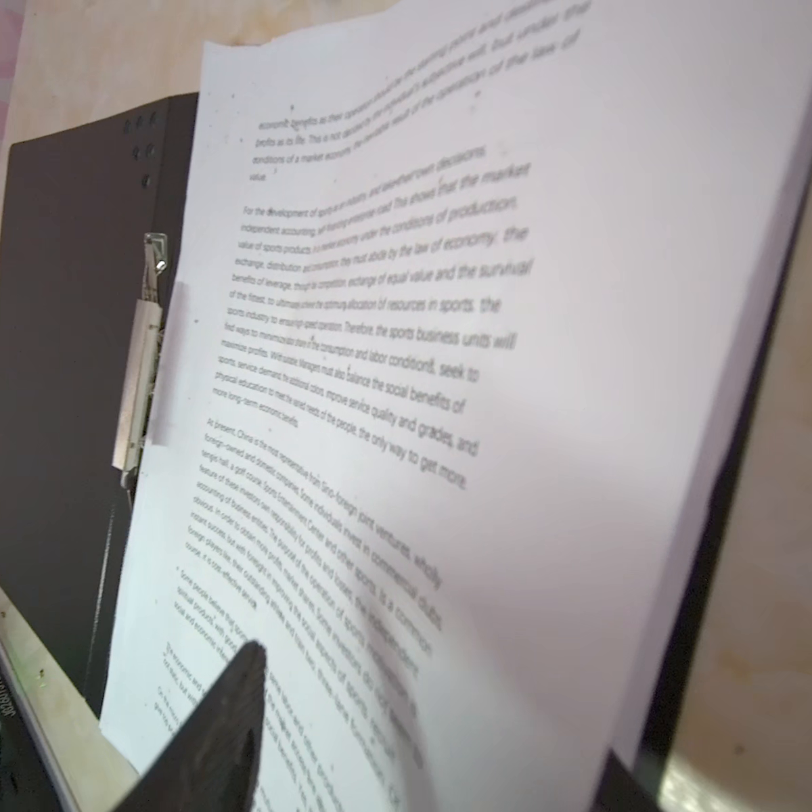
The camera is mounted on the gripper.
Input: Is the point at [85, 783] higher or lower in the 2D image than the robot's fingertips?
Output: Lower.
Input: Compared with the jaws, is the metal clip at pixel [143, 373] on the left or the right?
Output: Left.
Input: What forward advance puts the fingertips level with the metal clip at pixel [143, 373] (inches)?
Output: 5 inches.
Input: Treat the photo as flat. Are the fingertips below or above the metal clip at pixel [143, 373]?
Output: Below.
